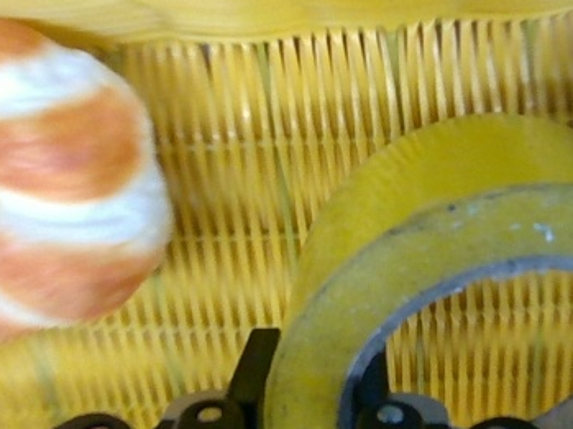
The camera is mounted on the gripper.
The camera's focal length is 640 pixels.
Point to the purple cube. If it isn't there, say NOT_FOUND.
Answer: NOT_FOUND
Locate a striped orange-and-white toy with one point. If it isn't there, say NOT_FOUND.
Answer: [40, 184]
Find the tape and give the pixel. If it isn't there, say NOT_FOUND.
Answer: [547, 326]
